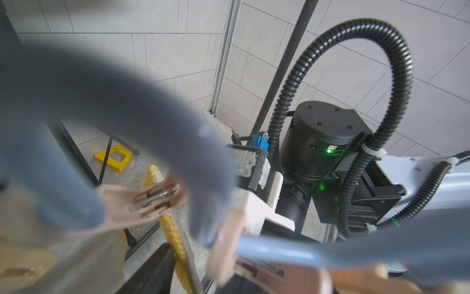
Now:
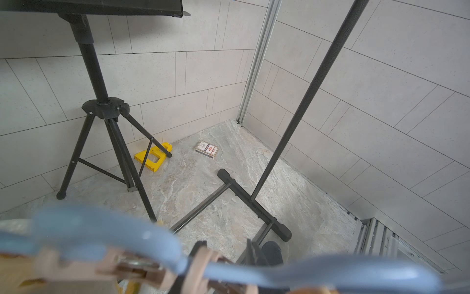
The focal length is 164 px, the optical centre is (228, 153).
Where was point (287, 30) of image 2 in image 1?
[254, 13]
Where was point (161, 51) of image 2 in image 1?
[113, 32]
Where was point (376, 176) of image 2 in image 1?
hidden
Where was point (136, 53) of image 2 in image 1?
[79, 32]
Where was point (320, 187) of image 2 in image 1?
hidden
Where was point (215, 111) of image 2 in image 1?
[185, 102]
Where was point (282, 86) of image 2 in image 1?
[252, 73]
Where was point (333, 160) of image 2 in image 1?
hidden
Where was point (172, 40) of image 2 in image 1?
[125, 18]
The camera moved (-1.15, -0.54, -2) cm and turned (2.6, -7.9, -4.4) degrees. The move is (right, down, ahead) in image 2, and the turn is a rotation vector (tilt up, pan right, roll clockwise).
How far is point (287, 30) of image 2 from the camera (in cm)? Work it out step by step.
Same point in image 1: (254, 13)
Lens distortion: small, but non-square pixels can throw off triangulation
Depth by eye: about 65.4 cm
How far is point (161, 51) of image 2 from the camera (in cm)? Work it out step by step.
Same point in image 1: (113, 32)
Lens distortion: small, but non-square pixels can throw off triangulation
Depth by eye: about 47.0 cm
